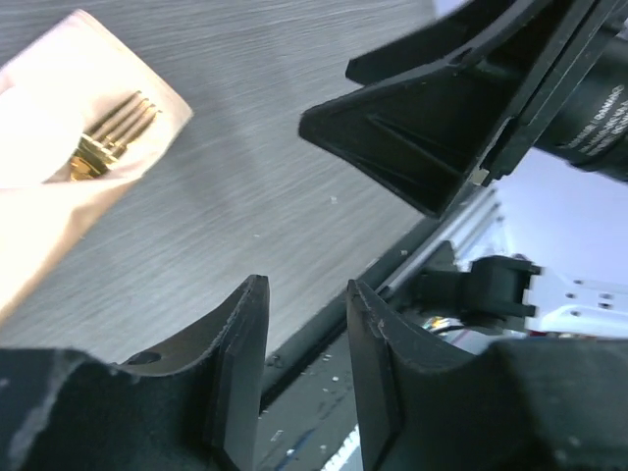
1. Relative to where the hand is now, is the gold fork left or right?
left
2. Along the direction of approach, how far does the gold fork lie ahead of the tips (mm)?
136 mm
